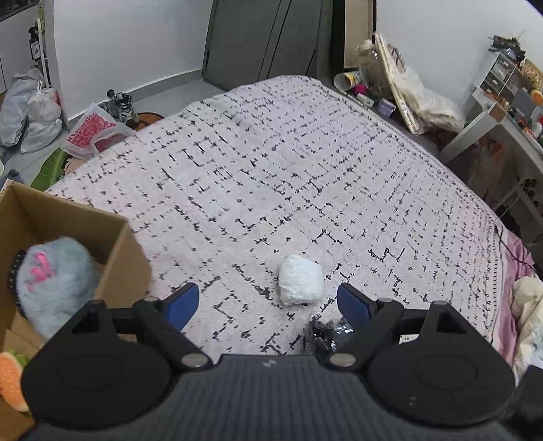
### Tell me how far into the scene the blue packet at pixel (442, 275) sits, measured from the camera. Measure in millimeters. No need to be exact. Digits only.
blue packet not found

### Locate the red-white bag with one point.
(93, 135)

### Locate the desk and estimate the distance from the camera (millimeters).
(469, 134), 484 millimetres

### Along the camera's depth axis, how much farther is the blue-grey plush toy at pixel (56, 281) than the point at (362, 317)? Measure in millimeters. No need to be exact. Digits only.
31

